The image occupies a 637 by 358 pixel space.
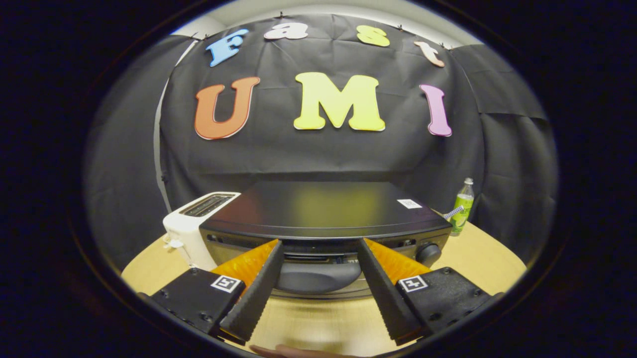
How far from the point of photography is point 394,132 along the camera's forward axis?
0.54 m

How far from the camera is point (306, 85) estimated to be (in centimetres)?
52.2

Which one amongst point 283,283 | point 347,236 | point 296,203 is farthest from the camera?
point 296,203

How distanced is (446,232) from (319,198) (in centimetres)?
19.4

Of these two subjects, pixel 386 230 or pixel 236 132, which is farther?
pixel 236 132

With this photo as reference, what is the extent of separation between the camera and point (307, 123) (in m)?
0.53

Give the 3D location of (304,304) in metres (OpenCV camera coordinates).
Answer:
(-0.031, 0.235, 0.207)

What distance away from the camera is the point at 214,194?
352mm

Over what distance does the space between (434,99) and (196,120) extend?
1064 millimetres

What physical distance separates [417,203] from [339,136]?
398 millimetres

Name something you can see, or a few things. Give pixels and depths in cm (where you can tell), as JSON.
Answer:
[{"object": "desk", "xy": [477, 253]}, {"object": "toaster oven", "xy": [323, 208], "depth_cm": 21.4}]

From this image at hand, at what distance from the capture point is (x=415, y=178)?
58.0 cm

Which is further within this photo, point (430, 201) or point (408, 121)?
point (430, 201)

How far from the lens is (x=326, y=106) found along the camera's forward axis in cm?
53.1

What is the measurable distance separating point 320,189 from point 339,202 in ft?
0.24

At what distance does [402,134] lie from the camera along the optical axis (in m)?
0.54

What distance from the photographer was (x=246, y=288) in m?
0.07

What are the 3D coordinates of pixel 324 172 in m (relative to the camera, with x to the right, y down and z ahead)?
(0.005, -0.049, 0.544)
